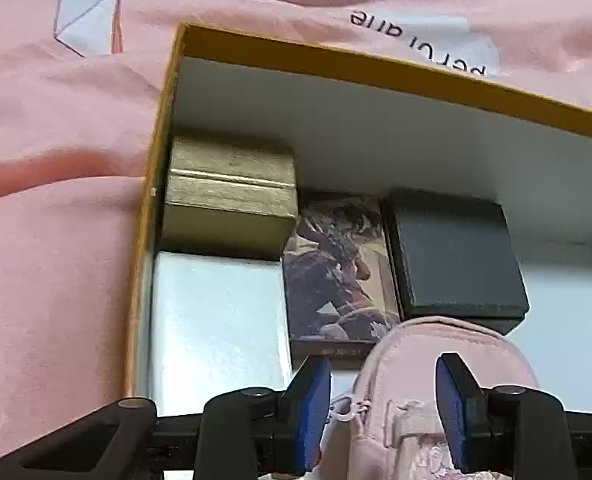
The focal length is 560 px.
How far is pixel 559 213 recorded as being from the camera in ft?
1.073

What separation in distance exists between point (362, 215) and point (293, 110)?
76mm

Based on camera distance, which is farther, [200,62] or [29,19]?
[29,19]

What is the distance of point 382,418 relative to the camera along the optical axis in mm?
200

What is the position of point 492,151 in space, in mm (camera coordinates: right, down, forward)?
(102, -47, 278)

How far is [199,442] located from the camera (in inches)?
3.44

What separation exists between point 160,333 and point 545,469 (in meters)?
0.182

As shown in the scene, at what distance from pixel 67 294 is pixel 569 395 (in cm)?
27.1

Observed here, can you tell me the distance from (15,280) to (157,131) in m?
0.074

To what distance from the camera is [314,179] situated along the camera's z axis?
29.2 centimetres

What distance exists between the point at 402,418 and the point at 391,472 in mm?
22

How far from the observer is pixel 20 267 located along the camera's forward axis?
0.187m

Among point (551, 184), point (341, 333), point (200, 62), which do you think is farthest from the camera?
point (551, 184)

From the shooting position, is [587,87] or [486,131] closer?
[486,131]

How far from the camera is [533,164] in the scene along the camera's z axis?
288 millimetres

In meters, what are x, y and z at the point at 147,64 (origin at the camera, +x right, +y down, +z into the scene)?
(-0.086, -0.097, 0.297)

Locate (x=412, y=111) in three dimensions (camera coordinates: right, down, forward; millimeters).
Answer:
(54, -61, 255)

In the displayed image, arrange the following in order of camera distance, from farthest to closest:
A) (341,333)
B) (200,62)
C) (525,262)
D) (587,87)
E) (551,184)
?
(587,87)
(525,262)
(551,184)
(341,333)
(200,62)

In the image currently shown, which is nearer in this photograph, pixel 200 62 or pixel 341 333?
pixel 200 62

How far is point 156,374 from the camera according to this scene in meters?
0.217

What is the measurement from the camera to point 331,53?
0.226m

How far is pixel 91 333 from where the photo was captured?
0.199m

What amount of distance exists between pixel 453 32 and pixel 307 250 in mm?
309
